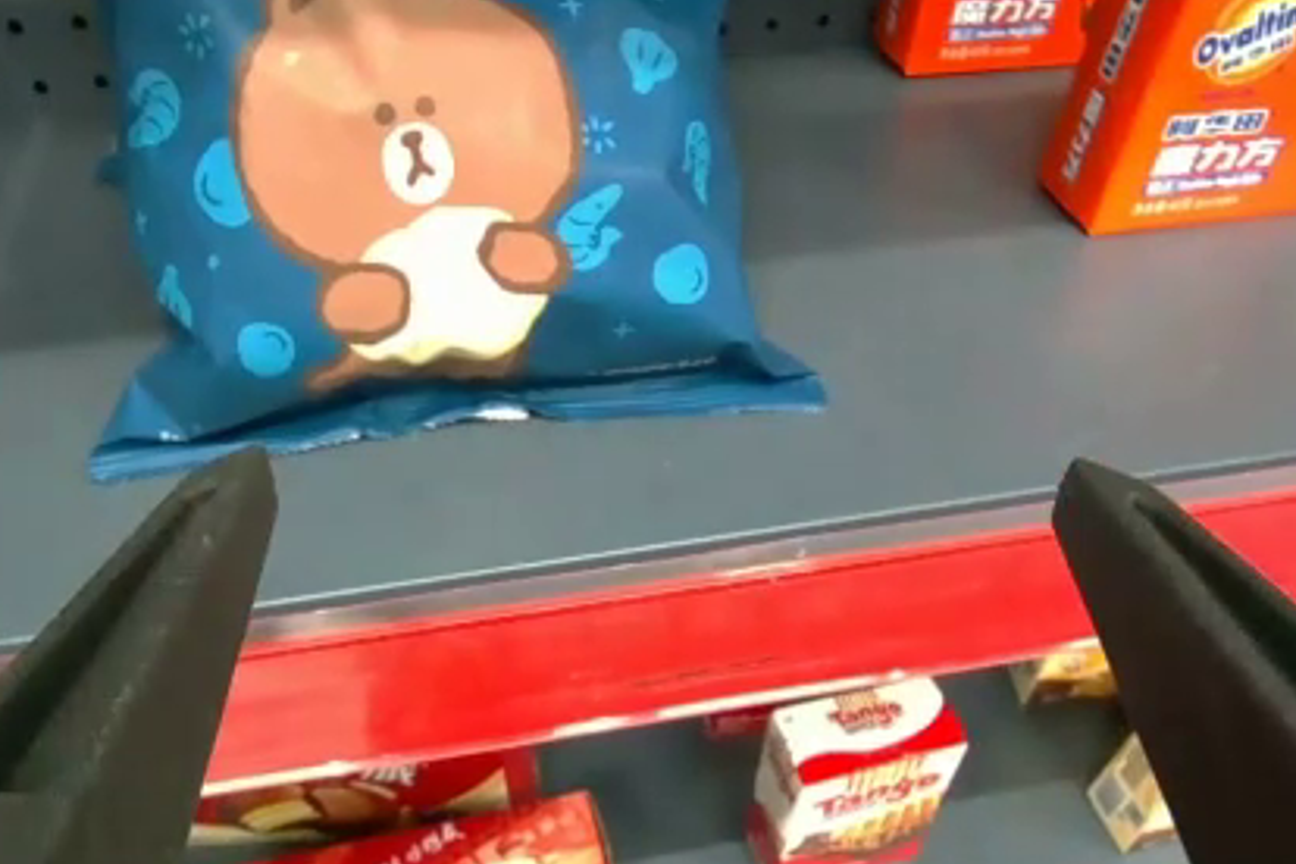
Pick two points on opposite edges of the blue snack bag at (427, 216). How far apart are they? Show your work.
True size ≈ 16.3 cm
Endpoints: (136, 216), (737, 216)
Size in pixels = 737 − 136 = 601 px
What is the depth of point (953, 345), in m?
0.343
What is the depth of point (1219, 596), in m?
0.101
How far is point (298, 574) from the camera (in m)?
0.269
